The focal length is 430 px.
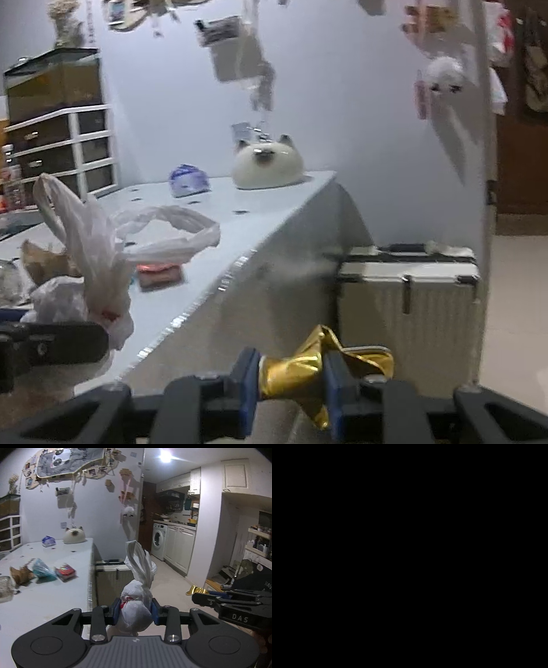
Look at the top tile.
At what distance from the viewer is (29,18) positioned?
139.1 cm

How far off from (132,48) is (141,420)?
1.419 metres

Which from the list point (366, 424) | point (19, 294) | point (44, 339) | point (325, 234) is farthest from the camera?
point (325, 234)

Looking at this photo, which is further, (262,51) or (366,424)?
(262,51)

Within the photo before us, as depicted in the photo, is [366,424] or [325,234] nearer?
[366,424]

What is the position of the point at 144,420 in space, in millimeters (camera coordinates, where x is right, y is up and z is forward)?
(-29, -43, 85)

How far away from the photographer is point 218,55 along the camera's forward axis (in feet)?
3.947

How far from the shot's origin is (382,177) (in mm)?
1142

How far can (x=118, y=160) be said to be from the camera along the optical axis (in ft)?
4.654

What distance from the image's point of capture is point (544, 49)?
8.263ft

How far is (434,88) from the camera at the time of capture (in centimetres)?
99.9

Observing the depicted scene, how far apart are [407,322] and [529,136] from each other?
2490 mm

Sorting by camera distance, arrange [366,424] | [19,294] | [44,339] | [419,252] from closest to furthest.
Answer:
[366,424] < [44,339] < [19,294] < [419,252]

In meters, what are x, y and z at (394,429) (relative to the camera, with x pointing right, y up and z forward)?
(0.022, -0.038, 0.070)

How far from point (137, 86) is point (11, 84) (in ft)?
1.533

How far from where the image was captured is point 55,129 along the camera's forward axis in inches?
47.42

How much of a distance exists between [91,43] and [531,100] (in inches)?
111.46

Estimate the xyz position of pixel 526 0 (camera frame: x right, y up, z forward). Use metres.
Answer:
(1.803, 1.668, 2.474)

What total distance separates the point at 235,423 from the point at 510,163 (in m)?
3.286

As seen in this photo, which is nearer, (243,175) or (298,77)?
(243,175)

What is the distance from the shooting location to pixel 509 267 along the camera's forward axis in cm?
217.9

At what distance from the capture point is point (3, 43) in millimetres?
1465

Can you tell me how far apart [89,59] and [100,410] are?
1.463 metres
